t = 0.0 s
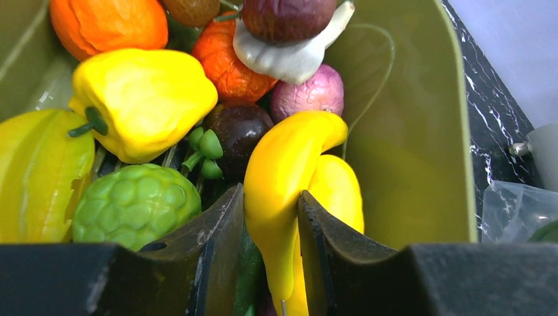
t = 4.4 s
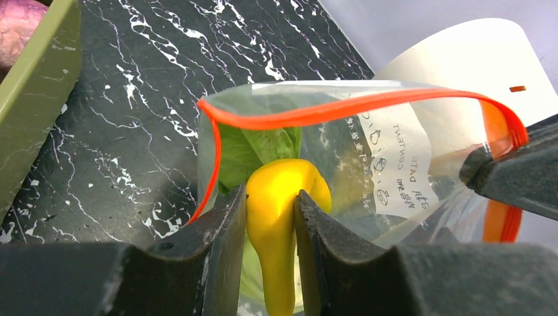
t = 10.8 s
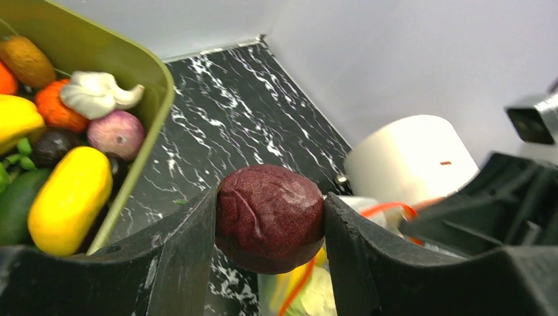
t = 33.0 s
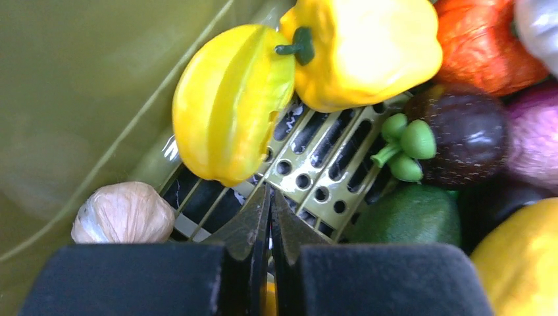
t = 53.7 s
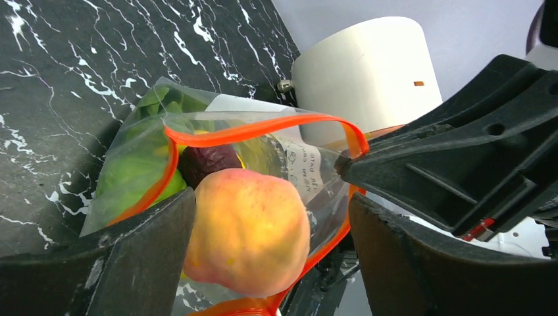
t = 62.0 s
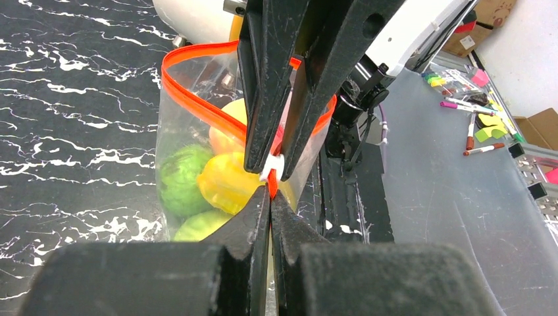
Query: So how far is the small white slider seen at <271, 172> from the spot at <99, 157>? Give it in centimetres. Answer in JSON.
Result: {"estimate_cm": 35.0}
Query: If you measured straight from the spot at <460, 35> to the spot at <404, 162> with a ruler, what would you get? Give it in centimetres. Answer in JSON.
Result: {"estimate_cm": 266.9}
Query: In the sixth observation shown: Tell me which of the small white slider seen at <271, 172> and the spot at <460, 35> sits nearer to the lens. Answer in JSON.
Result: {"estimate": "small white slider seen at <271, 172>"}
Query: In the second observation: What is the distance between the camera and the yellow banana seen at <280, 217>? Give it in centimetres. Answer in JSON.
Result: {"estimate_cm": 13.7}
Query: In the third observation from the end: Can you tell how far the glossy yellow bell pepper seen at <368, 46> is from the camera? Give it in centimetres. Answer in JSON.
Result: {"estimate_cm": 13.8}
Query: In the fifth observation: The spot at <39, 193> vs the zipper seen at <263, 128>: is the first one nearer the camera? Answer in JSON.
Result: {"estimate": false}
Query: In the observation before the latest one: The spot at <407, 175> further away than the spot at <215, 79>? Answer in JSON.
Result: {"estimate": false}
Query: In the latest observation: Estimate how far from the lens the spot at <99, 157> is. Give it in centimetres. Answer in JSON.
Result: {"estimate_cm": 39.3}
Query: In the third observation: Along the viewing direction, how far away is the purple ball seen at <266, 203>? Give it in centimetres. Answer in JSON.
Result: {"estimate_cm": 12.6}
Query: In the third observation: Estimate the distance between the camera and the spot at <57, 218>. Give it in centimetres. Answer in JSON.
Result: {"estimate_cm": 28.6}
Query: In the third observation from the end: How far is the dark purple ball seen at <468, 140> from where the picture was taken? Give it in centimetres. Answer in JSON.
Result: {"estimate_cm": 14.8}
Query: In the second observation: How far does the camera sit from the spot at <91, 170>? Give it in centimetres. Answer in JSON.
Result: {"estimate_cm": 31.7}
